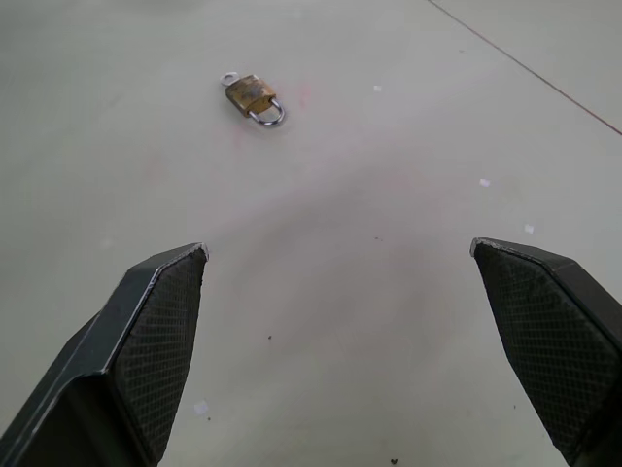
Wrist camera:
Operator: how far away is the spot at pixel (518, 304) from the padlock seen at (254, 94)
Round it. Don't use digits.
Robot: Twenty centimetres.
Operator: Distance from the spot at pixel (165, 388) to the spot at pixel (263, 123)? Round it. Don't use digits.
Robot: Nineteen centimetres.
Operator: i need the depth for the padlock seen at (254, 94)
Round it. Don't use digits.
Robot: Twenty-four centimetres.
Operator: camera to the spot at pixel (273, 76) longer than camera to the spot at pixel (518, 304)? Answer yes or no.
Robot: Yes.
